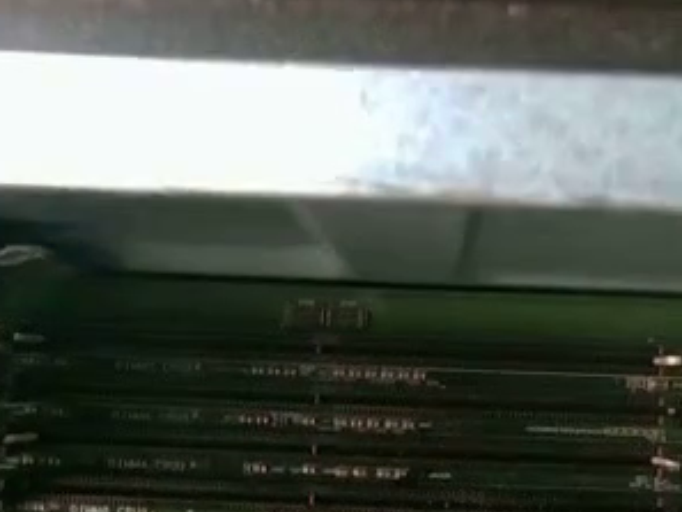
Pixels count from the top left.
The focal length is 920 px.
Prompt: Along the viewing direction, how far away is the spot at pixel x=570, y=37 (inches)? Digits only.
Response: 1.7

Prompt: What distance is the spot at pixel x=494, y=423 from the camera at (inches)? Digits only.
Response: 7.3

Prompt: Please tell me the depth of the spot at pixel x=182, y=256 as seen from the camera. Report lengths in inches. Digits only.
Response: 7.6

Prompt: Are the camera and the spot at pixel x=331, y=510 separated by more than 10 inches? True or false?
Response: False.

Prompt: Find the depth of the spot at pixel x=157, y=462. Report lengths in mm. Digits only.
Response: 193

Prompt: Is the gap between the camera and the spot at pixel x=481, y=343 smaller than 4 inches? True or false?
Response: False.

